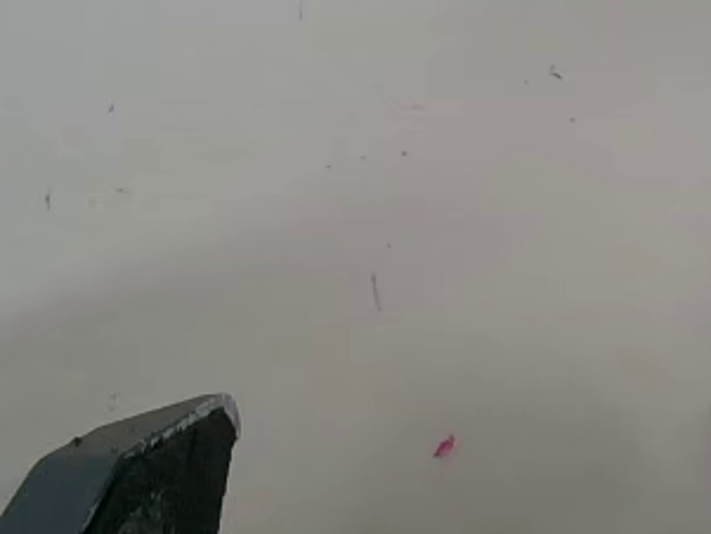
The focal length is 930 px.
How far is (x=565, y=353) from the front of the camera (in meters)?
0.127

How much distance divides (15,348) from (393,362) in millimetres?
52

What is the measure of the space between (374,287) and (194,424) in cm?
5.0

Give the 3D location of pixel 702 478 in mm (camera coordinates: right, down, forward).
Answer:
(44, 27, 113)

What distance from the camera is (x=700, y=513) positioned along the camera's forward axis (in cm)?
11.0

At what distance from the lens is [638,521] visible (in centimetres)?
11.1

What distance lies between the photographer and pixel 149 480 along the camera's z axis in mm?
79

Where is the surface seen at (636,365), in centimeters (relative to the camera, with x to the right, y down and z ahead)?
(3.9, 1.4, 12.5)

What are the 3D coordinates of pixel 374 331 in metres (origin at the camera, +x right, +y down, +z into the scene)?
(0.003, 0.009, 0.131)

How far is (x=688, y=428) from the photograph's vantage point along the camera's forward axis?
0.118 meters

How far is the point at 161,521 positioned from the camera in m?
0.081

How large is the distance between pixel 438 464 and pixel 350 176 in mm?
52

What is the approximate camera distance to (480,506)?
11.4cm

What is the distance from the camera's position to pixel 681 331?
12.7 cm

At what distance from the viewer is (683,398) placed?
0.121 meters
